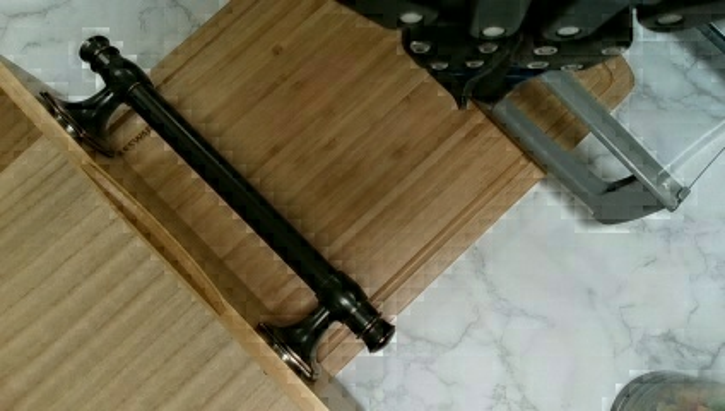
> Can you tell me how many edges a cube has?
A cube has twelve edges.
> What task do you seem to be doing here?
Possibly reaching for a handle
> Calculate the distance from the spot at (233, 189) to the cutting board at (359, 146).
Between the spot at (233, 189) and the cutting board at (359, 146), the distance is 114 mm.
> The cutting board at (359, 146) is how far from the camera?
The estimated depth of the cutting board at (359, 146) from the camera is 437 mm.
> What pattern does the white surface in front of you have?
Grey marble-like veins
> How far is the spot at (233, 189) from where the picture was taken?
Measured from the camera, the spot at (233, 189) is 375 mm away.
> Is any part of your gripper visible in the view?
Yes, part of my black gripper is visible at the top of the view.
